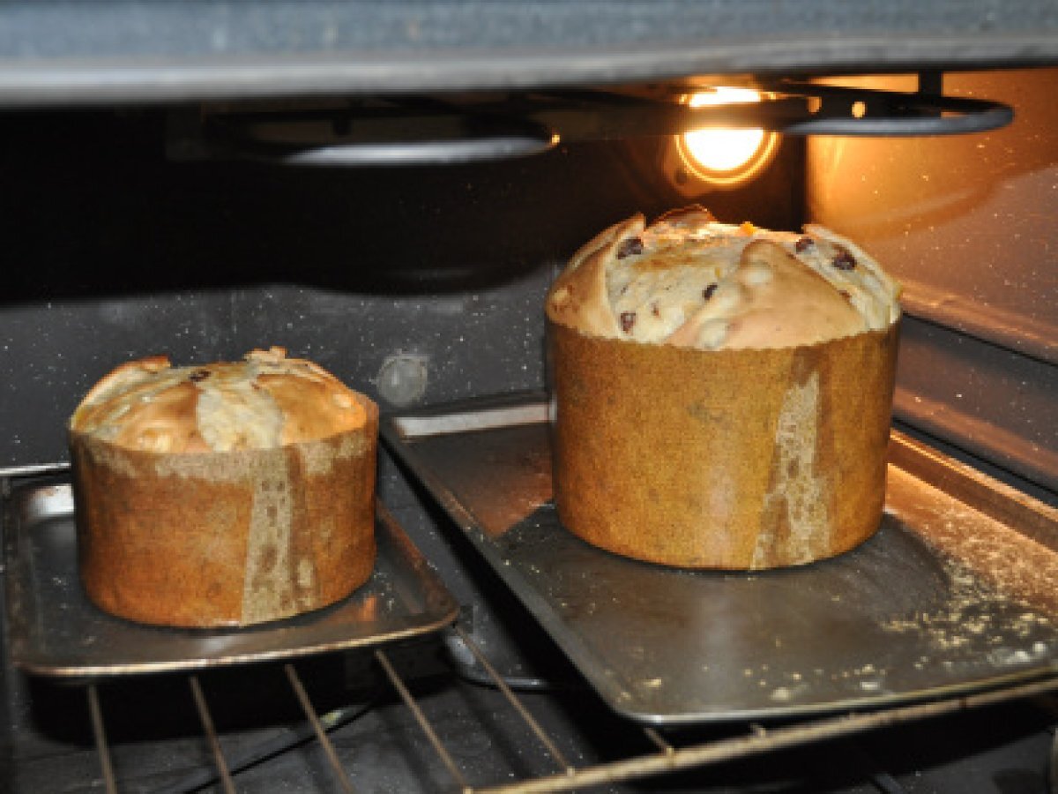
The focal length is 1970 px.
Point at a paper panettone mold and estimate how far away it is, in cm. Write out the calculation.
Pixel: (721, 392)
Edge pixels: (578, 252), (864, 538)
Apparent size = √((864 - 578)² + (538 - 252)²) = 404 px
Actual size ≈ 19.1 cm
Depth = focal length × actual size / apparent size = 1970 × 19.1 / 404 = 93.1 cm
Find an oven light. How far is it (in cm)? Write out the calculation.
Pixel: (726, 143)
Edge pixels: (726, 88), (726, 185)
Apparent size = 185 - 88 = 97 px
Actual size ≈ 5.8 cm
Depth = focal length × actual size / apparent size = 1970 × 5.8 / 97 = 117.8 cm
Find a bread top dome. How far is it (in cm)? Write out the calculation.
Pixel: (720, 286)
Edge pixels: (555, 280), (898, 289)
Apparent size = √((898 - 555)² + (289 - 280)²) = 343 px
Actual size ≈ 16.3 cm
Depth = focal length × actual size / apparent size = 1970 × 16.3 / 343 = 93.6 cm
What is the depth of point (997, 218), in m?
1.023
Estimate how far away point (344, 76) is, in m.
0.664
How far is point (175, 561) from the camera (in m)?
0.920
